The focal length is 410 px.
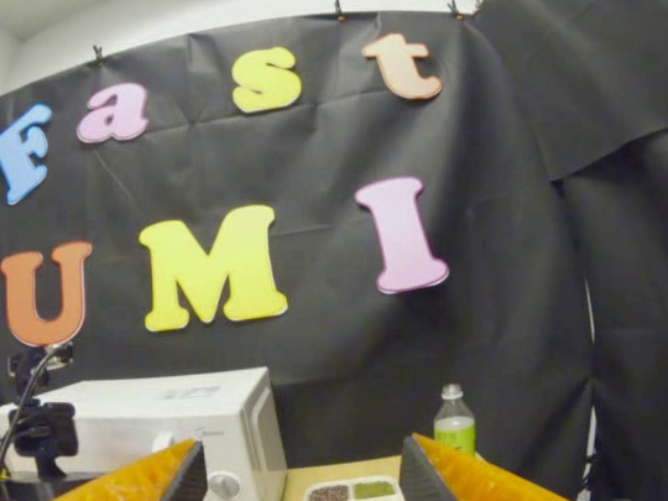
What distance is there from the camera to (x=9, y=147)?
914 mm

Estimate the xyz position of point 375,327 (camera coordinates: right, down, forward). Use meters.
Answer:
(0.091, 0.184, 0.831)

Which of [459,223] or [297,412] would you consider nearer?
[297,412]

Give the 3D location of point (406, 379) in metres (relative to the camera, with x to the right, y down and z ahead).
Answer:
(0.165, 0.317, 0.824)

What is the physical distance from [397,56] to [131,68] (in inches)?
31.64

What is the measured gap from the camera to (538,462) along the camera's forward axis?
76.2 cm

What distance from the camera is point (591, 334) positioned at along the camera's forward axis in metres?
0.825

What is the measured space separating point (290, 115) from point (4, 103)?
1062 millimetres

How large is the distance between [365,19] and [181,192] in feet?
2.852

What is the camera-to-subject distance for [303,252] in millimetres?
889

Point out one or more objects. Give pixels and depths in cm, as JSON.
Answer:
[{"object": "green-labelled bottle", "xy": [454, 422], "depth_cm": 47.4}, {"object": "small white dish", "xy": [355, 500], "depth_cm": 49.7}]

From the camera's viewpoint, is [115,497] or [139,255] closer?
[115,497]

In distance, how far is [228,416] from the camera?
0.428 metres

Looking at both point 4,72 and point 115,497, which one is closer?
point 115,497

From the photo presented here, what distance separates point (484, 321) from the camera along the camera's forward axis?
863mm

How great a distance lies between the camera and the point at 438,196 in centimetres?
91.2

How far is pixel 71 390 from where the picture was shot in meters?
0.569

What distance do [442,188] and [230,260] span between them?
0.532 m
